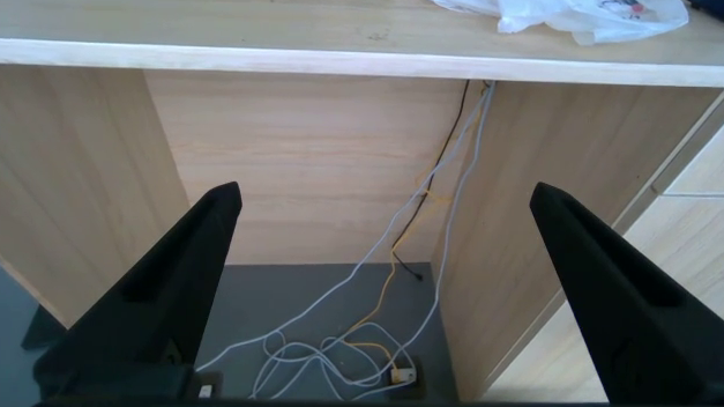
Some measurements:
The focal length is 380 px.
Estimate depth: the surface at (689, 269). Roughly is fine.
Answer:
60 cm
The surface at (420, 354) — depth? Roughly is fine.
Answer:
112 cm
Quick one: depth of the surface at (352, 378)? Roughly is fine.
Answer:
106 cm
